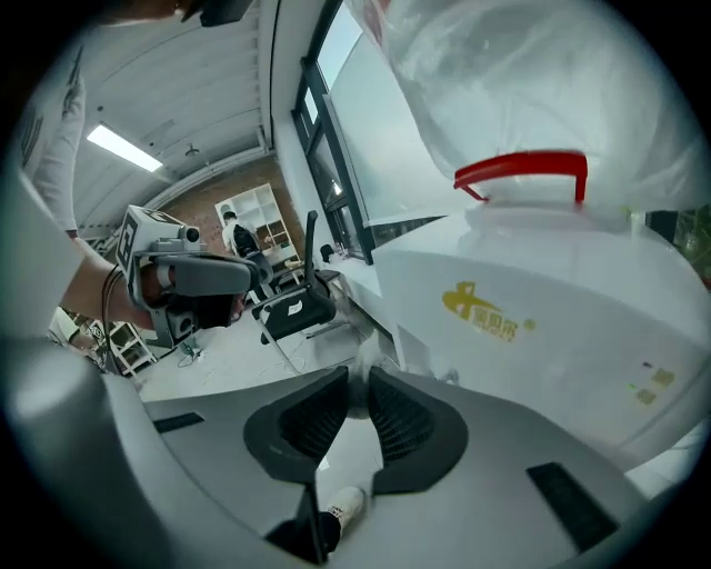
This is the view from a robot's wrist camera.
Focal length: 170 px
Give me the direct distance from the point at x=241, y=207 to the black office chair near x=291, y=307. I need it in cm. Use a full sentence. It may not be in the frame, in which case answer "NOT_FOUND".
The estimated distance from the black office chair near x=291, y=307 to the point at x=241, y=207 is 249 centimetres.
